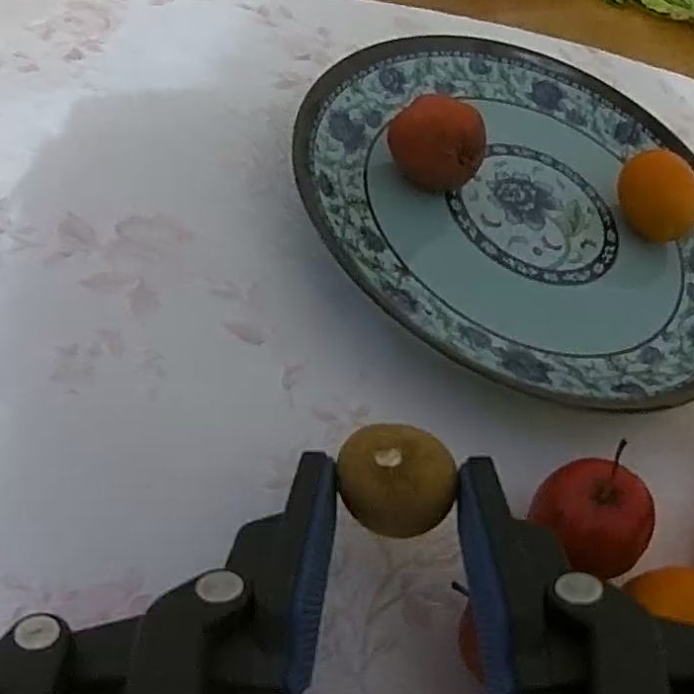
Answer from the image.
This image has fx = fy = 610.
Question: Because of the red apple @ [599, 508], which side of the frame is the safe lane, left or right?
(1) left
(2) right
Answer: 1

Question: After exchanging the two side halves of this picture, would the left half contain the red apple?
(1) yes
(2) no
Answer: 1

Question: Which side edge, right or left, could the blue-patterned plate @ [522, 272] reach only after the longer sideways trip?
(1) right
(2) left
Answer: 2

